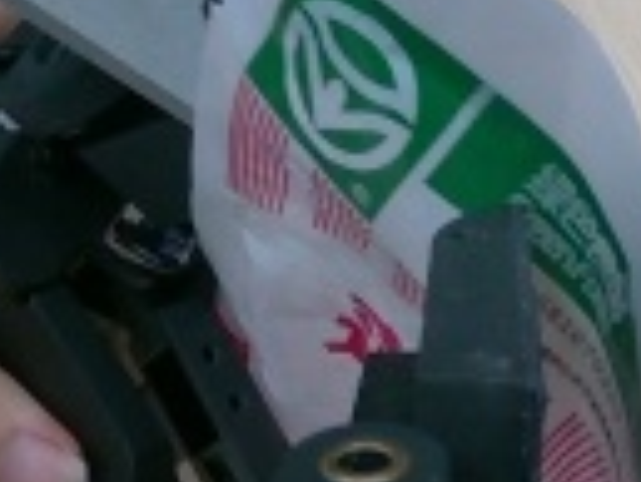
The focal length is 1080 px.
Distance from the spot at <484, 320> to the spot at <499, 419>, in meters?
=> 0.010 m
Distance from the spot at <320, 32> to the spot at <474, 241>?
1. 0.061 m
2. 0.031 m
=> 2
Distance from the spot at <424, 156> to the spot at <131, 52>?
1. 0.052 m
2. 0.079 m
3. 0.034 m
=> 1
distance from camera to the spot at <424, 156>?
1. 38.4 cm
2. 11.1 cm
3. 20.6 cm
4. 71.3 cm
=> 2
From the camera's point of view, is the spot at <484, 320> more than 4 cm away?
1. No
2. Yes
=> 2
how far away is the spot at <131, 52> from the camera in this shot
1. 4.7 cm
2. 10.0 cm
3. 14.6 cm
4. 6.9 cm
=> 3
